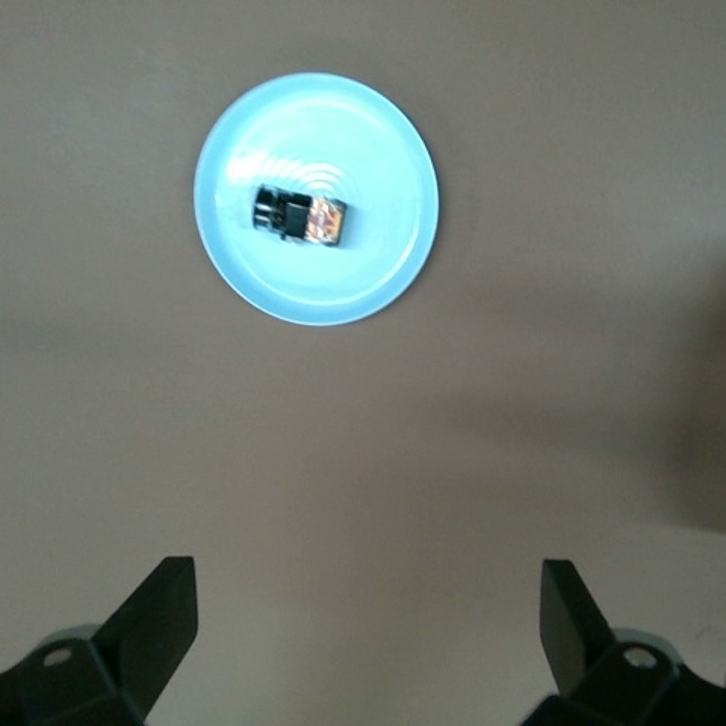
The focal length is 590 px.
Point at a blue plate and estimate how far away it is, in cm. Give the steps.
Pixel: (318, 135)
Edges: (316, 74), (316, 324)
Apparent span = 324 − 74 = 250 px
True span ≈ 18.6 cm
Distance from the camera = focal length × true span / apparent span = 590 × 18.6 / 250 = 43.9 cm
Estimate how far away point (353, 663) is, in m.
0.570
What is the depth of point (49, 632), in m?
0.567
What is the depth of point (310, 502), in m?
0.528
